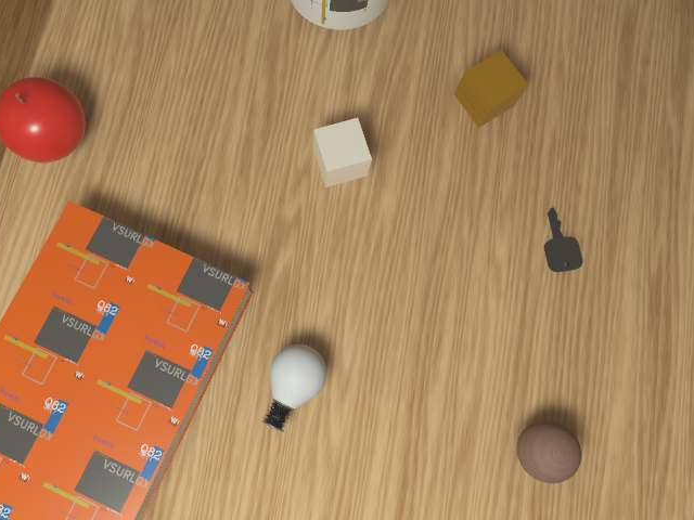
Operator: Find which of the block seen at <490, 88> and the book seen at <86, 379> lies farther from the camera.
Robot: the block
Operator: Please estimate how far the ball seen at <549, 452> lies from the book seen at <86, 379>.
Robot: about 11.8 in
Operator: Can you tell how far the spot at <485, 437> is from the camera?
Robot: about 17.1 in
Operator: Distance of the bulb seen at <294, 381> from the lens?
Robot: about 15.7 in
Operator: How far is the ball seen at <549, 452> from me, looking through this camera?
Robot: about 15.7 in
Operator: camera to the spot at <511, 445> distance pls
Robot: about 17.1 in
